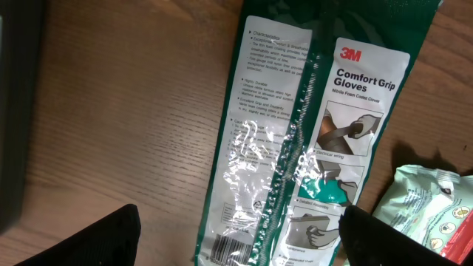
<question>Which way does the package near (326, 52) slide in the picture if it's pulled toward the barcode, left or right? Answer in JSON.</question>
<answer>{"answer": "left"}</answer>
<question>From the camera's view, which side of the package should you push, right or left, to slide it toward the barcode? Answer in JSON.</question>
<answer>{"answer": "right"}</answer>
